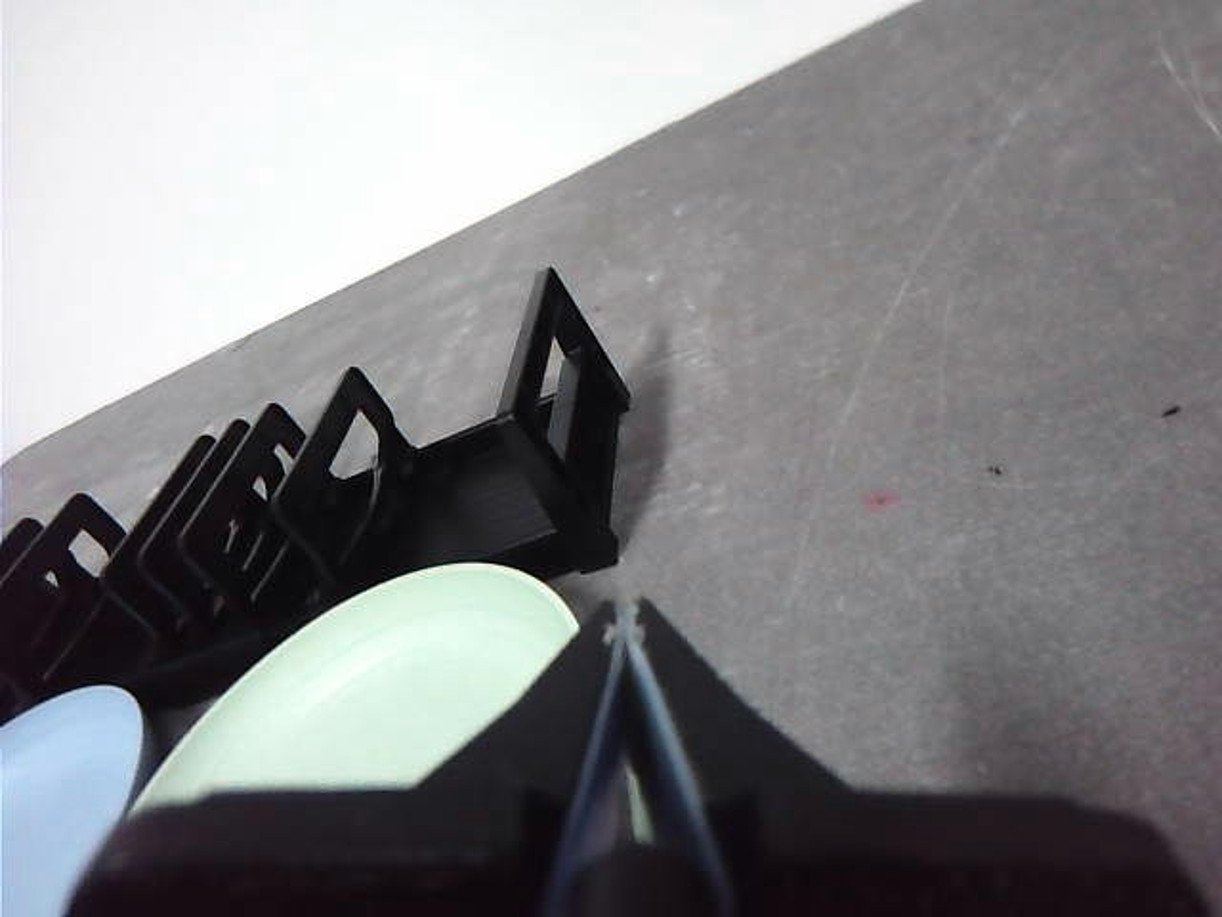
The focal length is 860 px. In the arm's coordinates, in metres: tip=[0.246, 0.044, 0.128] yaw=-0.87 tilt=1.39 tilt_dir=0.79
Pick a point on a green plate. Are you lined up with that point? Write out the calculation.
Green plate: at (365, 698)
Going straight down, the gripper lands: below the picture
Gap right in the picture ~ -0.164 m
Gap up in the picture ~ 0.136 m
Picture right, in the arm's axes = (cos(yaw), sin(yaw)) = (cos(-0.87), sin(-0.87)) = (0.645, -0.764)
Picture up, in the arm's axes = (-sin(yaw), cos(yaw)) = (0.764, 0.645)
Move = gap right * picture right + gap up * picture up = -0.164 * (0.645, -0.764) + 0.136 * (0.764, 0.645) = (-0.002, 0.213) m
Goal = tip + move = (0.246, 0.044) + (-0.002, 0.213) = (0.244, 0.257) m
Distance to move = sqrt((-0.002)**2 + 0.213**2) = 0.213 m
Lined up (within 0.02 m)? 0.213 >= 0.02, so no
